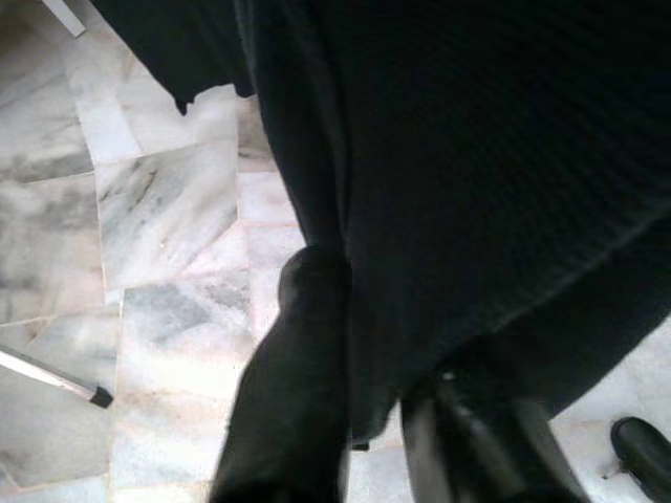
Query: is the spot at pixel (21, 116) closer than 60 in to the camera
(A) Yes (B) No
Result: A
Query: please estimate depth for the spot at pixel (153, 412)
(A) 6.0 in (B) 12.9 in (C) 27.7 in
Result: C
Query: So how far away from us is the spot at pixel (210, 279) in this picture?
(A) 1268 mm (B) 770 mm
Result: B
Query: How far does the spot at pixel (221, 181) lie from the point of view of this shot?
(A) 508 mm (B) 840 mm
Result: B
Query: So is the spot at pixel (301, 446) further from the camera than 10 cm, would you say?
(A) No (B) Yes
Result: A
